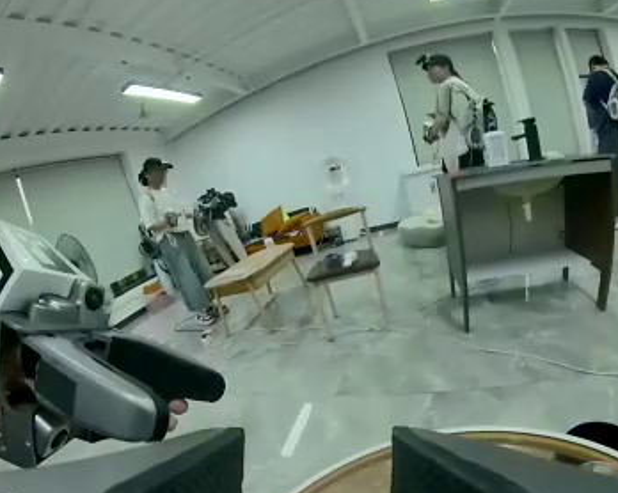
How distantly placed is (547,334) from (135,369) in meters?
1.481

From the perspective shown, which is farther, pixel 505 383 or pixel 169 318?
pixel 169 318

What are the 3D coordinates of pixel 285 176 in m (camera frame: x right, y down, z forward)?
(-0.403, -1.188, 4.544)

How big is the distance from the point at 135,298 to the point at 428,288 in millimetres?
4127

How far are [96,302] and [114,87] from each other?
4.112 m

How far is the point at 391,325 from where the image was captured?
1.482 meters

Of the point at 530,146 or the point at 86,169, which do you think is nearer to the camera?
the point at 530,146

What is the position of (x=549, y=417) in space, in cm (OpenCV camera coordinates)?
(79.6, 52.1, 57.1)

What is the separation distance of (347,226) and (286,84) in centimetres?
252.6

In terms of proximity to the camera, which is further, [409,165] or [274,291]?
[409,165]

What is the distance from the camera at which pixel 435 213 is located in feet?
10.018

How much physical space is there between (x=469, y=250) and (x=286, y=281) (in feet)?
6.681

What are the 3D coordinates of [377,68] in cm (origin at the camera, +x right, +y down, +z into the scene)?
(98.9, -271.2, 372.2)

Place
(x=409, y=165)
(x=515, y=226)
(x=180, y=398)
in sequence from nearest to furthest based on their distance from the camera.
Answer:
(x=180, y=398)
(x=515, y=226)
(x=409, y=165)

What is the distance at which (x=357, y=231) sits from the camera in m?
4.322

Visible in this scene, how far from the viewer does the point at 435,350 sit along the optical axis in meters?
1.133

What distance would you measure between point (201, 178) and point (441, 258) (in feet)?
14.674

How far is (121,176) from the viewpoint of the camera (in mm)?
4215

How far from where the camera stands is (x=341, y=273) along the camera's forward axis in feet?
4.492

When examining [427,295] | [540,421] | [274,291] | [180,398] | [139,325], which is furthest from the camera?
[139,325]

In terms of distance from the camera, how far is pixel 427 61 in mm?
1873

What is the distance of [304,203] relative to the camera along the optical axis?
14.928 ft

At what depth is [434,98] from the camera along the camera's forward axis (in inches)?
142.98
